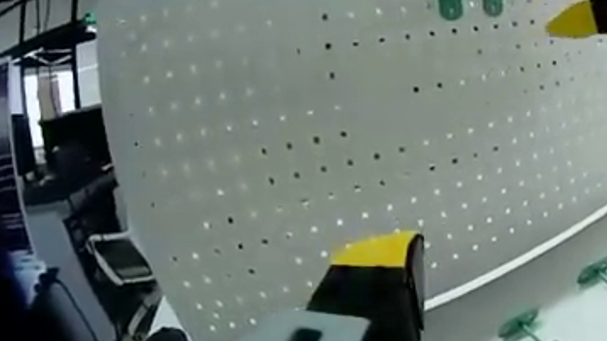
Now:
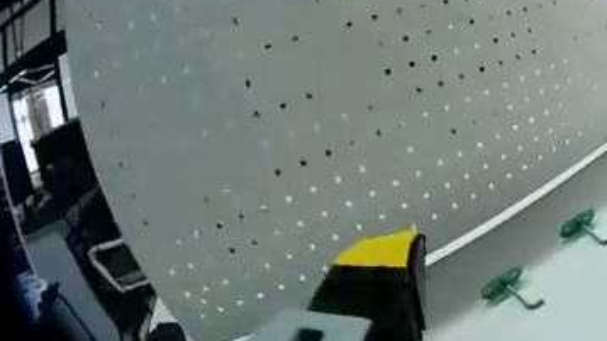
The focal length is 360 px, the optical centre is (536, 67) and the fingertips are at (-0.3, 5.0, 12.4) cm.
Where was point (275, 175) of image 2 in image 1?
[301, 206]
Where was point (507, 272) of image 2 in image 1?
[524, 313]
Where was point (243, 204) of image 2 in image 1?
[266, 229]
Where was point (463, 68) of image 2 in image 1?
[491, 116]
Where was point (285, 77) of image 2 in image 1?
[320, 112]
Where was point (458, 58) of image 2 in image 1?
[487, 106]
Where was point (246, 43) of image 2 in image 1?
[283, 76]
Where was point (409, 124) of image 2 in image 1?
[438, 167]
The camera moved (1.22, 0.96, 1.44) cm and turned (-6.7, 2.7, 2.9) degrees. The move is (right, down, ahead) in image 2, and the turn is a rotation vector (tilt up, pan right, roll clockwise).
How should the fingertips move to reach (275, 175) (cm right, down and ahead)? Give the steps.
Match in image 1: (301, 206)
Lens distortion: too large to triangulate
Estimated depth ~ 23.4 cm
Right of the camera ~ -22.0 cm
Down from the camera ~ 9.1 cm
From the fingertips = (right, down, depth) - fingertips = (-22.0, 9.1, 23.4) - (-0.3, 5.0, 12.4) = (-21.7, 4.1, 11.0) cm
Would closing now pinch that exact spot? no
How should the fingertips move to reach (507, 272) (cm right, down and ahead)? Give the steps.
Match in image 1: (524, 313)
Lens distortion: too large to triangulate
Estimated depth ~ 28.1 cm
Right of the camera ~ -2.6 cm
Down from the camera ~ 18.2 cm
From the fingertips = (right, down, depth) - fingertips = (-2.6, 18.2, 28.1) - (-0.3, 5.0, 12.4) = (-2.3, 13.2, 15.7) cm
Would closing now pinch that exact spot? no
